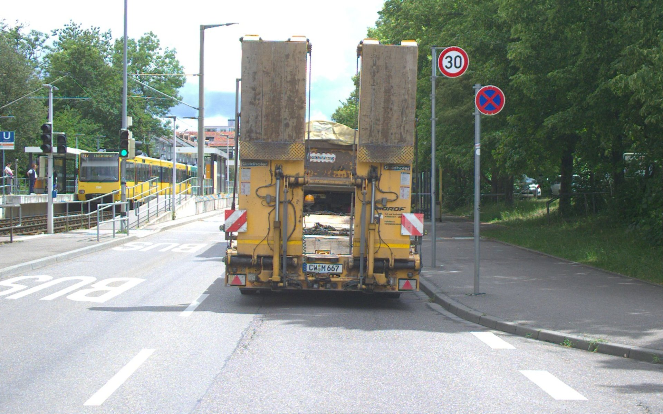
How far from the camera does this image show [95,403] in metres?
8.46

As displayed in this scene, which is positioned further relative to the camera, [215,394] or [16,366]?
[16,366]

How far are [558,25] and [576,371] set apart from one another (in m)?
10.1

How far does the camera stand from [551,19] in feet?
58.9

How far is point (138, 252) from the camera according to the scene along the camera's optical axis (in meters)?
26.7

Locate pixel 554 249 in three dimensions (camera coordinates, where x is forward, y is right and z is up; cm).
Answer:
(2798, 532, -110)

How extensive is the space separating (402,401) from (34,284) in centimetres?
1052

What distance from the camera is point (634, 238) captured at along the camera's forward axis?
28.4 meters

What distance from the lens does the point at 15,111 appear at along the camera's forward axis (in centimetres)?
7244

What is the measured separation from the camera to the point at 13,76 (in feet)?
236

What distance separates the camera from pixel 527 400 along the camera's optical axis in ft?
29.3

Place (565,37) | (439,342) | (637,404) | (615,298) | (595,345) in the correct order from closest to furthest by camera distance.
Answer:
(637,404)
(595,345)
(439,342)
(615,298)
(565,37)

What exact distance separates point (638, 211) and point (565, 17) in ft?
48.9

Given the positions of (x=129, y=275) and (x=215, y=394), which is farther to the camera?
(x=129, y=275)

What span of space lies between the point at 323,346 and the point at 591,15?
8.80m

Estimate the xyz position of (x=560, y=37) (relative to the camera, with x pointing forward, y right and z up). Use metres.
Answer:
(19.49, 3.81, 2.70)

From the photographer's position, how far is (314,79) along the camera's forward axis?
14.2 metres

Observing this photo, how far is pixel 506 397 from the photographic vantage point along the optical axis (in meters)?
9.07

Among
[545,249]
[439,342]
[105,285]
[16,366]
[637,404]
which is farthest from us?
[545,249]

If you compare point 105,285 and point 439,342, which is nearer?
point 439,342

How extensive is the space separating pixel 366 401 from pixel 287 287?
553cm

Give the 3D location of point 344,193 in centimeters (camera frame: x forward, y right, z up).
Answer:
(2550, 32, 20)

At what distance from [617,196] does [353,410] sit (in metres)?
33.4
